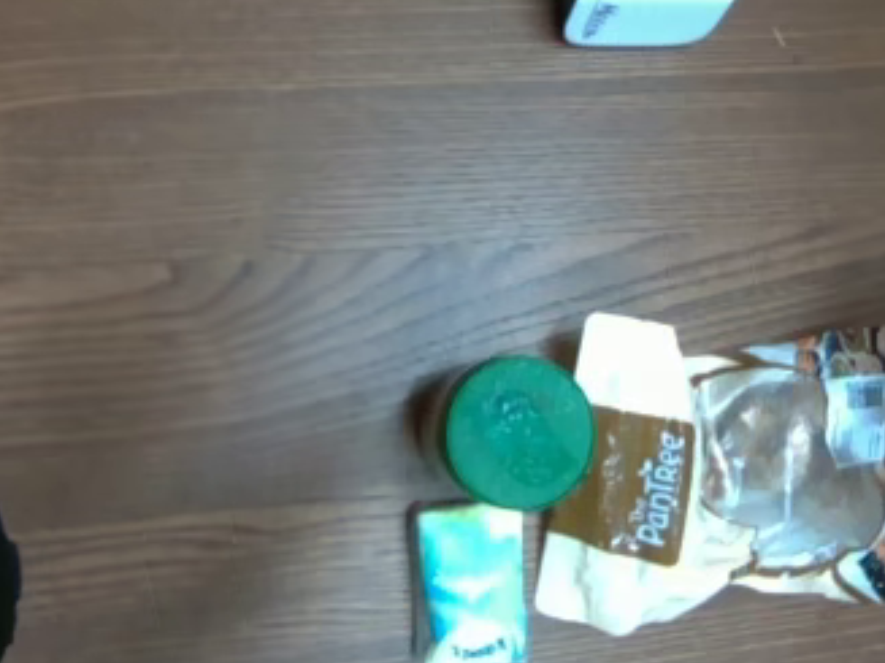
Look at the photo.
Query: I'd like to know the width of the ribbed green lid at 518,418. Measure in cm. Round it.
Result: 7
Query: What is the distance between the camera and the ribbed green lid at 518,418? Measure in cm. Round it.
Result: 38
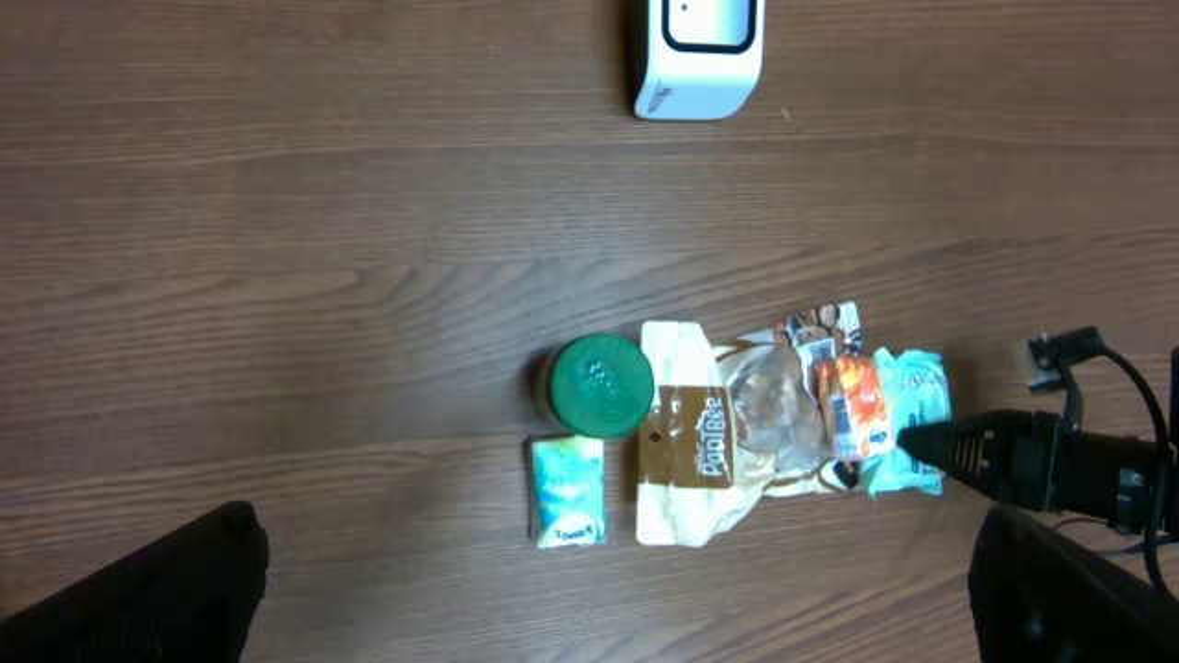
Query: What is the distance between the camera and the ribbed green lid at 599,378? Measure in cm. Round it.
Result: 37
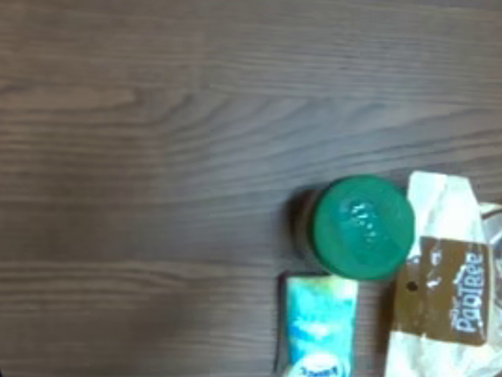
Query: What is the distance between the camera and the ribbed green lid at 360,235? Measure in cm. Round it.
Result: 38
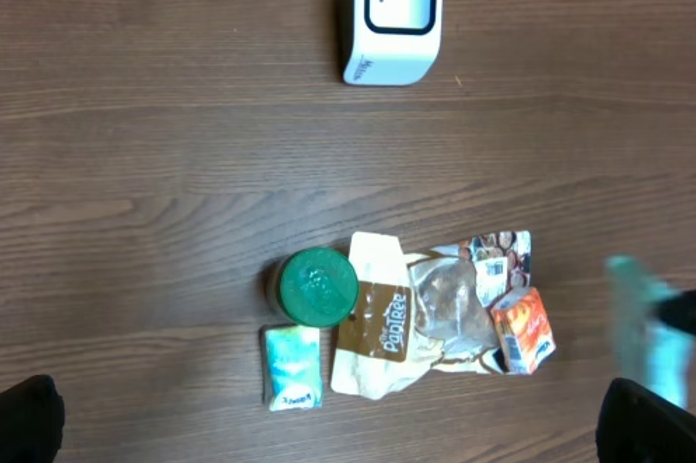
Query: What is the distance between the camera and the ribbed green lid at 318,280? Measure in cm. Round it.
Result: 37
